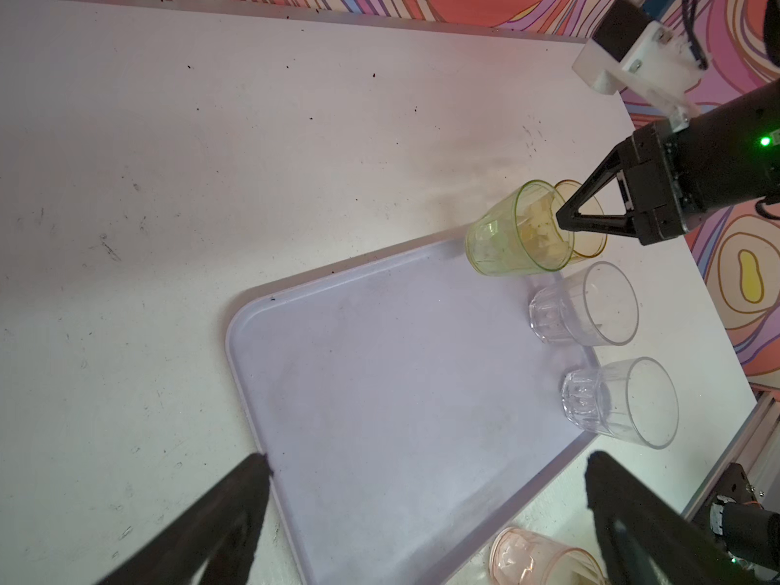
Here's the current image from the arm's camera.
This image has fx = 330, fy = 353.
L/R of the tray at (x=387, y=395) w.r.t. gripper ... left
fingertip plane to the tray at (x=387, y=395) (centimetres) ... 17.1
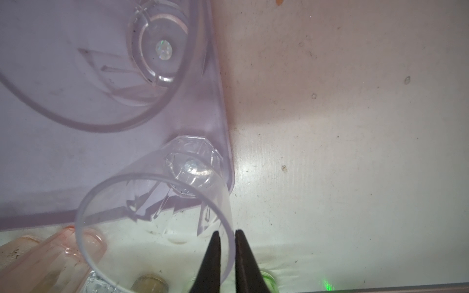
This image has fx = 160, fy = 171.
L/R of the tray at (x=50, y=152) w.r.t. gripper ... left
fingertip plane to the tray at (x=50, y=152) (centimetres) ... 9.0
